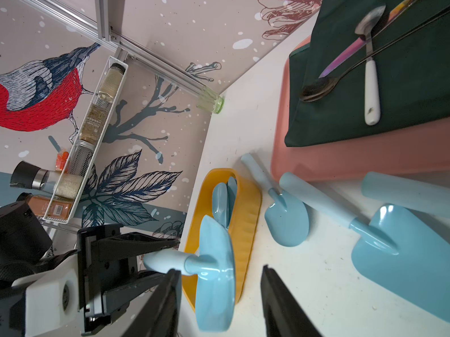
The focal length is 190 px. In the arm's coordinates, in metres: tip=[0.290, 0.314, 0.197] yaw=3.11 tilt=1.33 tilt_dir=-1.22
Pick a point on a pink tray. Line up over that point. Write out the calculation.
Pink tray: pixel (358, 165)
Spot straight below the gripper: (388, 302)
Offset right in the image ~ 0.031 m (measured parallel to the ground, though from here the point appears left of the landing spot)
Offset up in the image ~ 0.128 m
Image right, in the arm's axes = (cos(yaw), sin(yaw)) = (cos(3.11), sin(3.11)) = (-1.000, 0.032)
Image up, in the arm's axes = (-sin(yaw), cos(yaw)) = (-0.032, -1.000)
Move = offset right * image right + offset up * image up = 0.031 * (-1.000, 0.032) + 0.128 * (-0.032, -1.000) = (-0.035, -0.127) m
New position = tip + move = (0.290, 0.314) + (-0.035, -0.127) = (0.255, 0.187) m
Length of the move = sqrt((-0.035)**2 + (-0.127)**2) = 0.132 m
Lined up already (within 0.02 m)? 0.132 >= 0.02, so no
